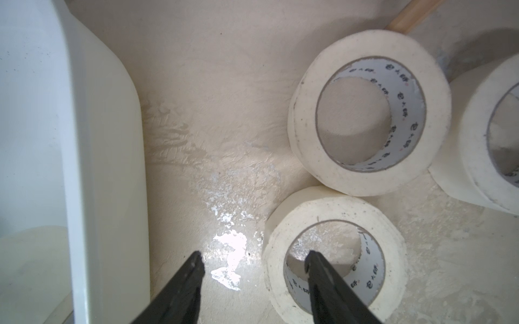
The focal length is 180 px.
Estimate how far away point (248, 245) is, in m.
0.189
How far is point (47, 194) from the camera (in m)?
0.196
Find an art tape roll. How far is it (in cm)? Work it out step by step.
Pixel: (382, 56)
Edge pixels: (304, 74), (436, 151)
Apparent size = sqrt((436 - 304)**2 + (151 - 74)**2) = 153 px
True size ~ 11.3 cm
Distance from the camera = focal length * true size / apparent size = 180 * 11.3 / 153 = 13.3 cm
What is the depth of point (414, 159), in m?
0.138
